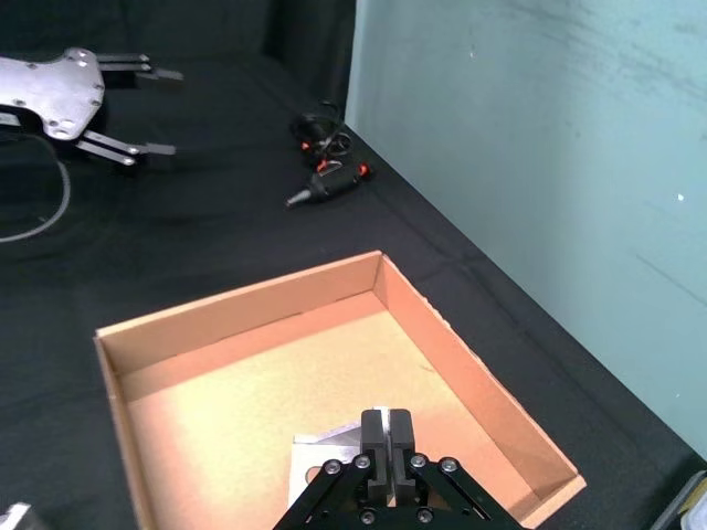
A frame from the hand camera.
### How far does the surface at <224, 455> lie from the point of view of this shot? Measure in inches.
Somewhere near 9.6 in.

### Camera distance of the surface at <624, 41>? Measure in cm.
Somewhere near 52.1 cm.

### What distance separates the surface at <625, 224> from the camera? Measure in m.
The surface at <625, 224> sits about 0.569 m away.

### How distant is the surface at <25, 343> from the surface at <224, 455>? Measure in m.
Just about 0.152 m.

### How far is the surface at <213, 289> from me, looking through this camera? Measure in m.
Somewhere near 0.339 m.

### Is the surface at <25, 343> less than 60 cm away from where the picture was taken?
Yes.

